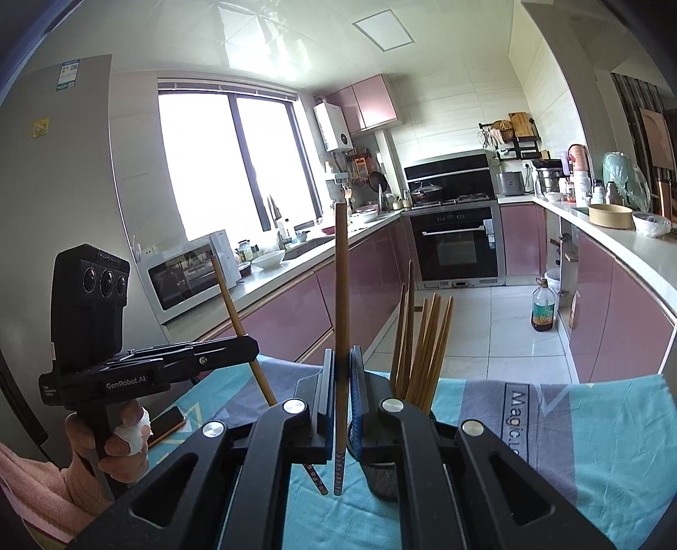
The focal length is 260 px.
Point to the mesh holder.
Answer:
(383, 478)

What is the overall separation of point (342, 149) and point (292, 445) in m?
2.68

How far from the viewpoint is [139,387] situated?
4.08 inches

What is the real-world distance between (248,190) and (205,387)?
1553 mm

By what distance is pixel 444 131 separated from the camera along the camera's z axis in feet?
6.95

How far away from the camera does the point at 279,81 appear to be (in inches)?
66.70

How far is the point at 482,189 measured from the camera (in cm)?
205.0

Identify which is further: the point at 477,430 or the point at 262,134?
the point at 262,134

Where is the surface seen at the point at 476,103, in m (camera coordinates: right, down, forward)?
(1.358, -1.882, 1.802)

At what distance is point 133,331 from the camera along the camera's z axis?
47.1 centimetres

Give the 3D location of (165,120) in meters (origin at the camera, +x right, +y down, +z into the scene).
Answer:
(-1.056, -1.042, 1.039)

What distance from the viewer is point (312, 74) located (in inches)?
67.09

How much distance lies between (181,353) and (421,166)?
8.827 feet

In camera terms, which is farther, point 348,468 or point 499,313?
point 499,313

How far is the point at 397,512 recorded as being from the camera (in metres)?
0.20

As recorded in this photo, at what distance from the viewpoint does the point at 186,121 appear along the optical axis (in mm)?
1176

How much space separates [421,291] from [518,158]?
1.71 m

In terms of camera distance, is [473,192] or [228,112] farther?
[473,192]
